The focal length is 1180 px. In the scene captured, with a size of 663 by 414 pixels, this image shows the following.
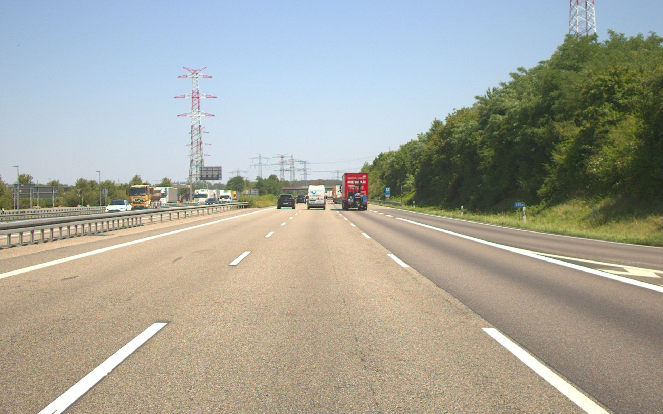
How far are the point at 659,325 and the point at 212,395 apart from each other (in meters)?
7.20

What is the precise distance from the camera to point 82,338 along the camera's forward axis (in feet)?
40.8

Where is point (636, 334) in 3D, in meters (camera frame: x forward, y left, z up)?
(13.46, -3.50, -1.48)

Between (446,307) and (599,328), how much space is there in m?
2.93

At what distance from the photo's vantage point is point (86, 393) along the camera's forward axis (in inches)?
366

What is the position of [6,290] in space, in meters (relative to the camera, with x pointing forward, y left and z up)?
(18.46, 5.04, -1.36)

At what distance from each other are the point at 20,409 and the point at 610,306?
1073cm

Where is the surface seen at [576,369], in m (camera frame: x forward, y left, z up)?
(10.69, -2.23, -1.49)

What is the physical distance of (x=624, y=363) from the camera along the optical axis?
11.2 meters

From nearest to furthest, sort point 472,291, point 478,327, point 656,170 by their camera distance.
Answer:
point 478,327
point 472,291
point 656,170

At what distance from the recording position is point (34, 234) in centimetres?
3500

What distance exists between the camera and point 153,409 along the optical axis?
8444 millimetres

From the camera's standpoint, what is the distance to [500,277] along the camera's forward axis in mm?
22624

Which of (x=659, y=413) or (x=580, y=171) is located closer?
(x=659, y=413)

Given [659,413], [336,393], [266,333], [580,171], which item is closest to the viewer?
[659,413]

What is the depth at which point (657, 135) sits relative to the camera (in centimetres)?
5654

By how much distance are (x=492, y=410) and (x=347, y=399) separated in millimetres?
1084

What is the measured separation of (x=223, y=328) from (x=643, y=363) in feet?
16.0

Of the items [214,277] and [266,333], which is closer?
[266,333]

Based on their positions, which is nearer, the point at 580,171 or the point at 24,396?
the point at 24,396

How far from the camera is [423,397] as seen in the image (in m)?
9.04

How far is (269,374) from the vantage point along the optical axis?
10.2 metres

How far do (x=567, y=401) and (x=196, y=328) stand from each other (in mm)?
5563
